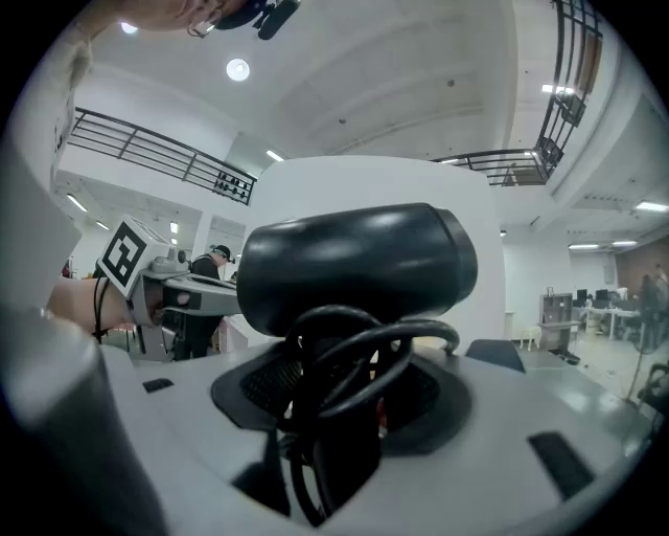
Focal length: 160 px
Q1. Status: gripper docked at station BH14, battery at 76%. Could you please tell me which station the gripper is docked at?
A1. Station BH14.

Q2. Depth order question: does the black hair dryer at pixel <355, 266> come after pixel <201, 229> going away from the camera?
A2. No.

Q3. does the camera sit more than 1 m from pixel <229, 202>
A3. Yes.

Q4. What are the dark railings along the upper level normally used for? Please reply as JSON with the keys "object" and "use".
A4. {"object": "railing", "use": "keeping people from falling off a raised level"}

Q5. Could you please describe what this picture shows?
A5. A fisheye view shows a rounded black object with a coiled black cord on a pale tabletop, inside a large white indoor space with an upper level and people in the background.

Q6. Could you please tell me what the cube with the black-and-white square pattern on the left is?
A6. It is a cube carrying a fiducial marker.

